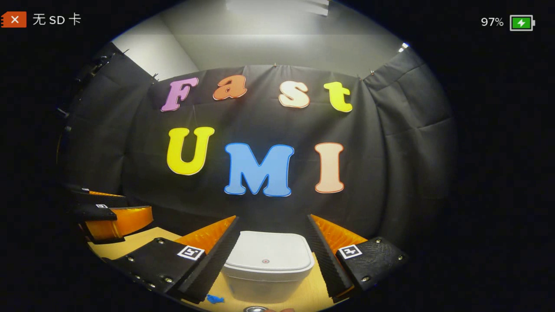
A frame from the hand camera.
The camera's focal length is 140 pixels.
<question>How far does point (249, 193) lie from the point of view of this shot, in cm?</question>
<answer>Depth: 64.5 centimeters.</answer>
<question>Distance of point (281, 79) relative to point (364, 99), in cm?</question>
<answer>That's roughly 60.2 centimeters.</answer>
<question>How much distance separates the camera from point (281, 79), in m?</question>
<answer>0.737 meters or so.</answer>
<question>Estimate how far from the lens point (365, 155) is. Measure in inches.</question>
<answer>26.9 inches.</answer>
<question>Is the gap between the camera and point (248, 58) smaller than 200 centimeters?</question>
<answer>Yes</answer>
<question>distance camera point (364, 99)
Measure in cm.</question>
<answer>I'd estimate 75.5 centimeters.</answer>
